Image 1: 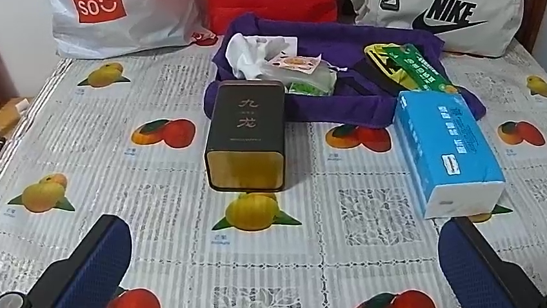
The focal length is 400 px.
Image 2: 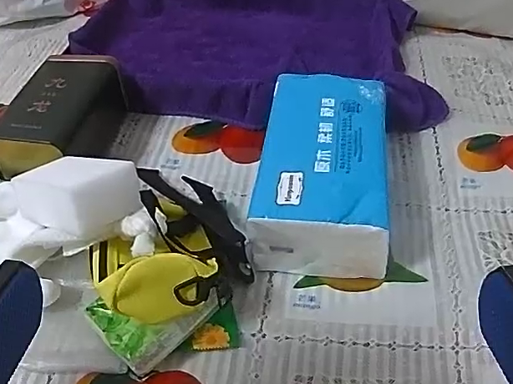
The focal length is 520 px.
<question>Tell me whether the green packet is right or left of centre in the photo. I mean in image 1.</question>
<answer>right</answer>
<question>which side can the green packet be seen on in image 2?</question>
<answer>left</answer>
